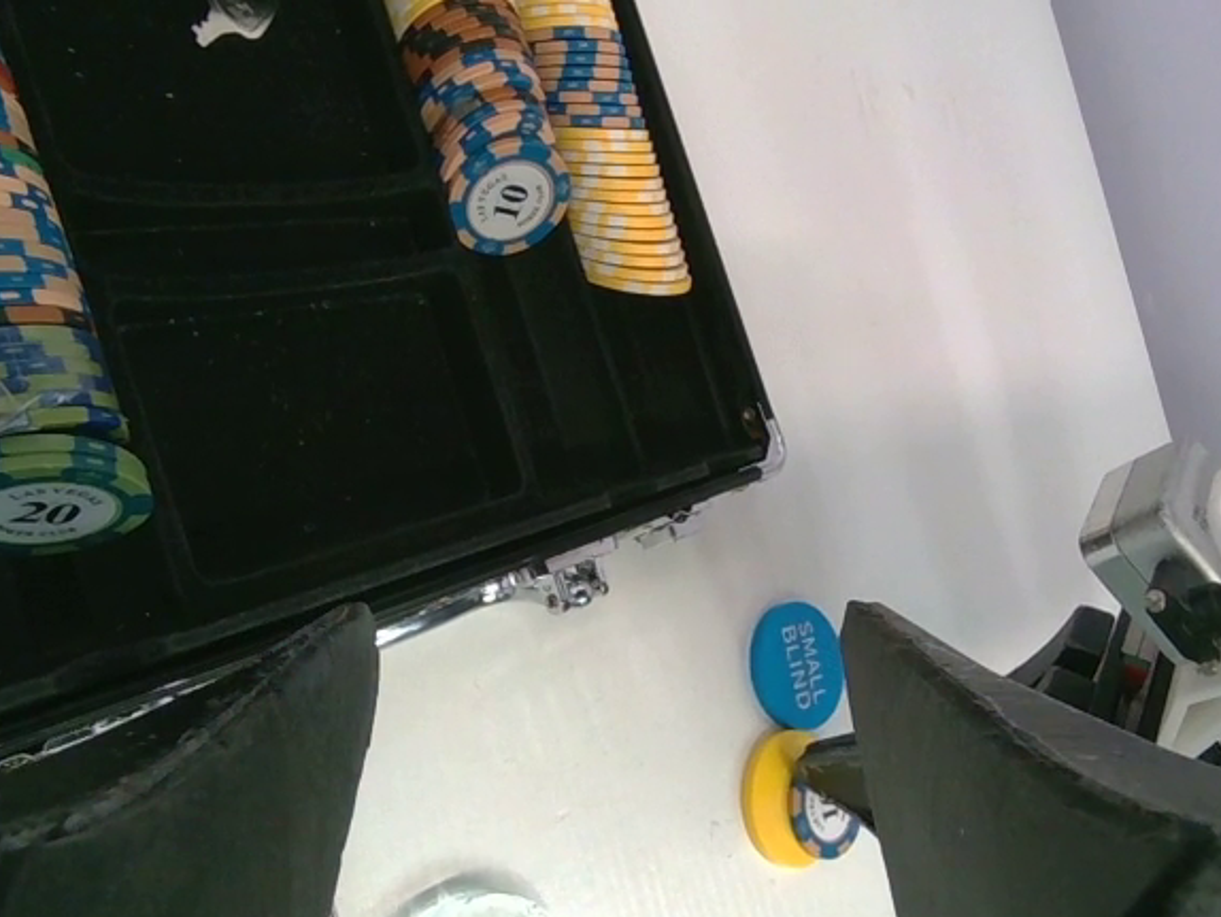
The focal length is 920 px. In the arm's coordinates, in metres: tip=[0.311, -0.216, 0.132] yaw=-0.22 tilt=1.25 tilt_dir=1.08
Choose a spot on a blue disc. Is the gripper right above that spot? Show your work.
Blue disc: pixel (798, 671)
Spot straight below the gripper: (319, 679)
Error right in the image ≈ 0.187 m
Error up in the image ≈ 0.014 m
Image right, in the arm's axes = (cos(yaw), sin(yaw)) = (cos(-0.22), sin(-0.22)) = (0.976, -0.218)
Image up, in the arm's axes = (-sin(yaw), cos(yaw)) = (0.218, 0.976)
Move = error right · image right + error up · image up = 0.187 · (0.976, -0.218) + 0.014 · (0.218, 0.976) = (0.186, -0.027) m
Target = tip + move = (0.311, -0.216) + (0.186, -0.027) = (0.497, -0.243) m
Distance to move = √(0.186² + (-0.027)²) = 0.188 m
Lined up (within 0.02 m)? 0.188 ≥ 0.02, so no
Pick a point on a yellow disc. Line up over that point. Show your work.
Yellow disc: pixel (775, 756)
Spot straight below the gripper: (319, 679)
Error right in the image ≈ 0.174 m
Error up in the image ≈ -0.018 m
Image right, in the arm's axes = (cos(yaw), sin(yaw)) = (cos(-0.22), sin(-0.22)) = (0.976, -0.218)
Image up, in the arm's axes = (-sin(yaw), cos(yaw)) = (0.218, 0.976)
Move = error right · image right + error up · image up = 0.174 · (0.976, -0.218) + (-0.018) · (0.218, 0.976) = (0.166, -0.055) m
Target = tip + move = (0.311, -0.216) + (0.166, -0.055) = (0.477, -0.271) m
Distance to move = √(0.166² + (-0.055)²) = 0.175 m
Lined up before the move (within 0.02 m)? 0.175 ≥ 0.02, so no
